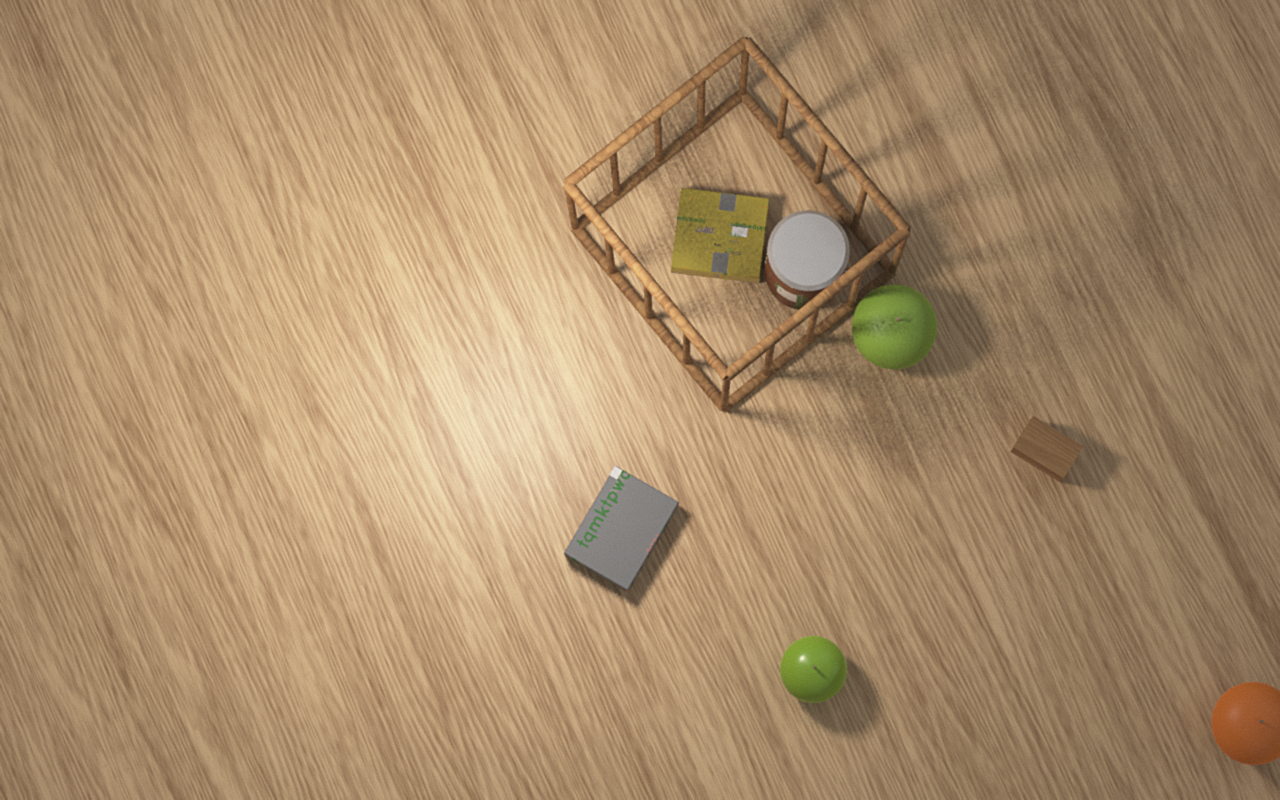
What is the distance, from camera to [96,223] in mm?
2938

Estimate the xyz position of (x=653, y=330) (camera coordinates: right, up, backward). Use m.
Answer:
(0.013, 0.065, -2.908)

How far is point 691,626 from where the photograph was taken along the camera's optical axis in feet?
9.43

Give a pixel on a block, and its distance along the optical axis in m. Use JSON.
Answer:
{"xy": [1046, 449], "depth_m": 2.862}

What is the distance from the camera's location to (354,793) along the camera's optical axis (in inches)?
112.50

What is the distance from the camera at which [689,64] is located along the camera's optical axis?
116.21 inches

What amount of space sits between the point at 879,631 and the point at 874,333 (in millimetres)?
274

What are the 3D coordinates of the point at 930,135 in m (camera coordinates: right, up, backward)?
(0.273, 0.248, -2.939)

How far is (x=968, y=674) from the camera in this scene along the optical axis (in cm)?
286.5

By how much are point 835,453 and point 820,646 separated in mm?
190

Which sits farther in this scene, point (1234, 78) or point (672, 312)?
point (1234, 78)

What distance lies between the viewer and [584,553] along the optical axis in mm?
2857

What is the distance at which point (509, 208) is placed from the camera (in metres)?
2.93

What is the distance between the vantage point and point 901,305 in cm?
284.4

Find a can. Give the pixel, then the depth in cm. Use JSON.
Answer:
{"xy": [805, 257], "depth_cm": 281.1}

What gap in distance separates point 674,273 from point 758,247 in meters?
0.09

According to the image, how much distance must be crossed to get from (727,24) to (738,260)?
0.23m

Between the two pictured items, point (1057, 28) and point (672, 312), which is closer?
point (672, 312)
